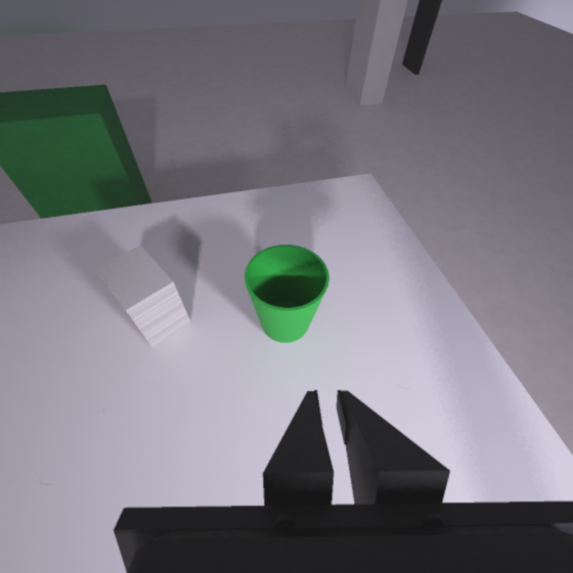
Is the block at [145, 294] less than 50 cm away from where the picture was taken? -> Yes
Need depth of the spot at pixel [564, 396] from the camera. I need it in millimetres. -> 1121 mm
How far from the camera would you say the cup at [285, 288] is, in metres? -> 0.382 m
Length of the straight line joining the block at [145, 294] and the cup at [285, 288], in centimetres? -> 15.6 cm
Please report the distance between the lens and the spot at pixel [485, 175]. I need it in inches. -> 76.5 in
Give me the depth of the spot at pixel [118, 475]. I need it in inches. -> 11.2 in
